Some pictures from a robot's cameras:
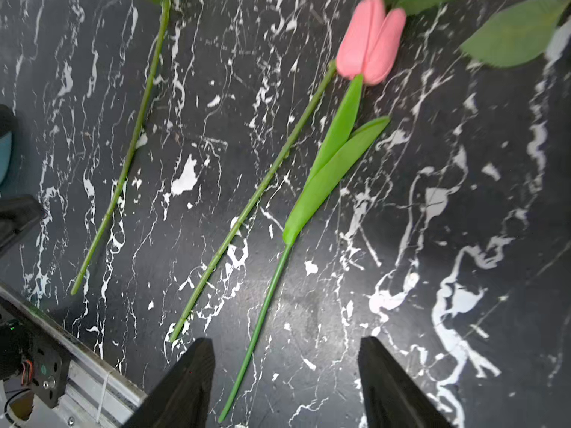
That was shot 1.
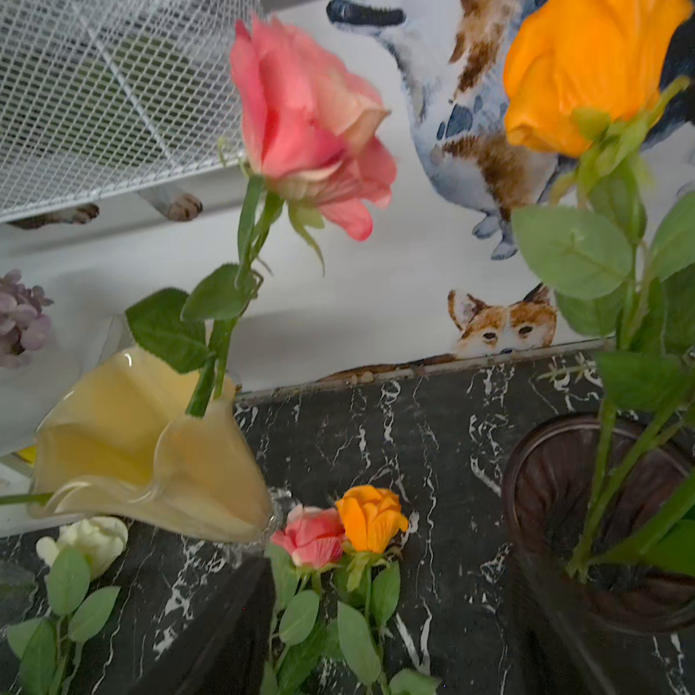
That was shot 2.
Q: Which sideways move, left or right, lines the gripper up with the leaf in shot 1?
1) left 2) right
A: 2
